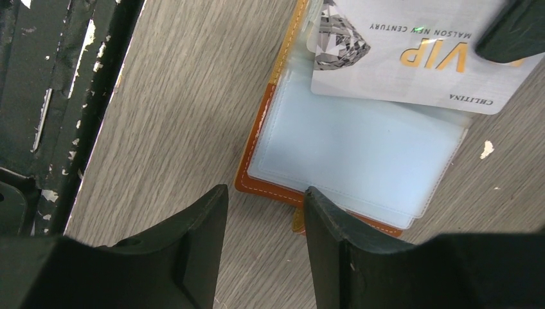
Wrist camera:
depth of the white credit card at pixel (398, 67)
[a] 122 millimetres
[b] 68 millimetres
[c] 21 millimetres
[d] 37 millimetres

[a]

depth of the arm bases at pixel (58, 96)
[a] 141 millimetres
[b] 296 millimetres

[a]

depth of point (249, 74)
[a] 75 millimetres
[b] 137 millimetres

[b]

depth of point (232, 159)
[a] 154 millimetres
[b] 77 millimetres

[a]

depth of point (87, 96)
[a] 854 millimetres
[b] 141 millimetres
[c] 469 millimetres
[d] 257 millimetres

[b]

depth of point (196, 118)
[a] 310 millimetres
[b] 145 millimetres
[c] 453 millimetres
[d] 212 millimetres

[b]

